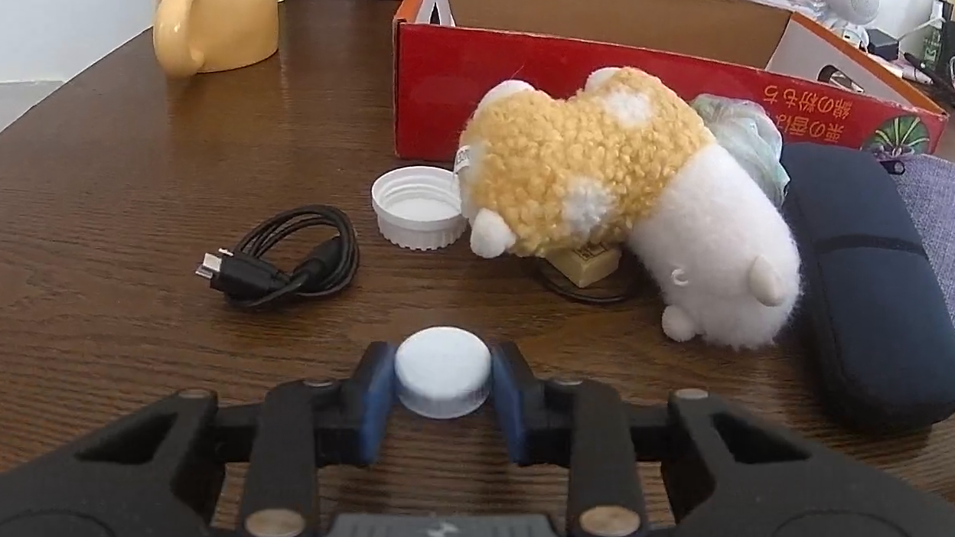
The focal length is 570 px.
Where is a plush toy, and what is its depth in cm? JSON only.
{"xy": [615, 163], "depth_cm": 18.6}
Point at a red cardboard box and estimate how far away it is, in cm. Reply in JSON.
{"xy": [615, 21], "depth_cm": 45.0}
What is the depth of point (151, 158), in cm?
28.1
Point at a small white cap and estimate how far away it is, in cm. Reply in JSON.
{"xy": [441, 362], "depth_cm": 14.8}
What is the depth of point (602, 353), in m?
0.187
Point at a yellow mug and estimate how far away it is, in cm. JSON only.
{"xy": [216, 4], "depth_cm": 35.6}
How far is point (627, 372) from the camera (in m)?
0.180
